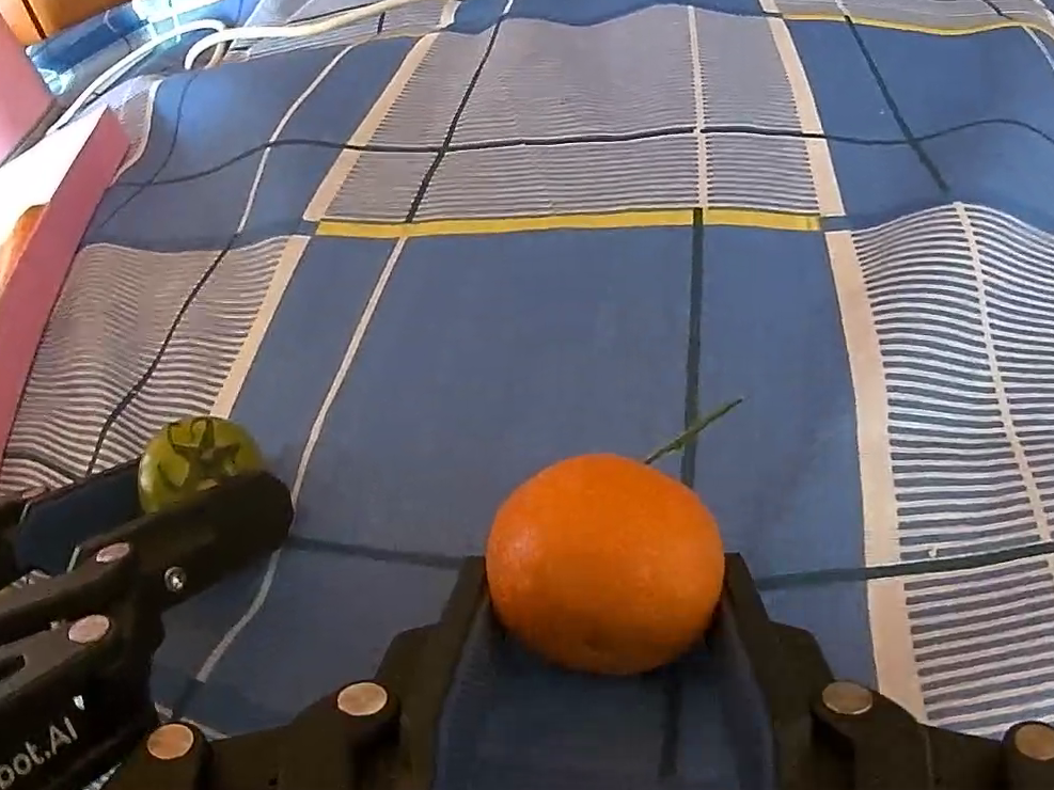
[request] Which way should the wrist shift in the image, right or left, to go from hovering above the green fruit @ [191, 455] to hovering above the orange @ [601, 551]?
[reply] right
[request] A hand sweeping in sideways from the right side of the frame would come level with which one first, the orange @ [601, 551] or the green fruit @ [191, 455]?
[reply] the orange
